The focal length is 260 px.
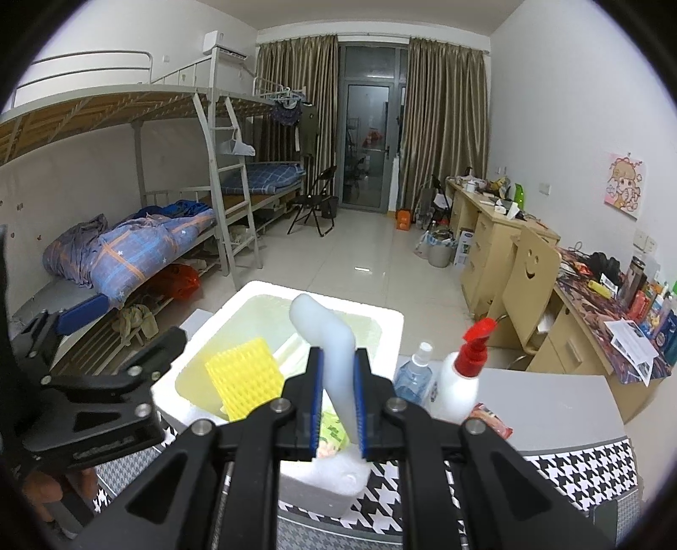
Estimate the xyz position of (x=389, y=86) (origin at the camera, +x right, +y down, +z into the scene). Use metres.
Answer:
(0.695, -2.803, 2.742)

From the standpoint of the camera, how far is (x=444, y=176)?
3083 mm

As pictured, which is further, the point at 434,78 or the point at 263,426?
the point at 434,78

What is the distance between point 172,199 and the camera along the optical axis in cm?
201.8

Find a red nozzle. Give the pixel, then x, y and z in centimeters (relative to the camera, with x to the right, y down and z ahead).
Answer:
[471, 358], at (11.3, 6.0, 19.5)

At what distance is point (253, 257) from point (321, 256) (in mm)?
647

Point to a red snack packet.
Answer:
(491, 423)

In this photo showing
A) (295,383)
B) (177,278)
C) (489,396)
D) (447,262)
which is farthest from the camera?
(447,262)

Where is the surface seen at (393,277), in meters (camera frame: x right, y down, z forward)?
(0.458, -0.093, 2.158)

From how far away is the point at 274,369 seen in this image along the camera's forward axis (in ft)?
0.68

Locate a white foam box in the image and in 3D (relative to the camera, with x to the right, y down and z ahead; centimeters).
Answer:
[383, 323], at (4.1, 3.3, 23.7)

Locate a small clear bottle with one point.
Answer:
(416,374)

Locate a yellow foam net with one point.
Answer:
(245,376)

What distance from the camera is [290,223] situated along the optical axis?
3152mm

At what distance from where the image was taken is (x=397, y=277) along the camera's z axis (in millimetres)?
2146

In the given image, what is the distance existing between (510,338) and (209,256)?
2435 millimetres

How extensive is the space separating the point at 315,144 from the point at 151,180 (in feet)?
7.09

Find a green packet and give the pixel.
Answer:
(334,427)

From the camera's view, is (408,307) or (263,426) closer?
(263,426)

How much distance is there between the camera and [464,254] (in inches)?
88.88

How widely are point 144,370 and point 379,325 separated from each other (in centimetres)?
19.3

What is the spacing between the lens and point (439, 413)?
215mm

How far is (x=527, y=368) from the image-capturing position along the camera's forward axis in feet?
2.67
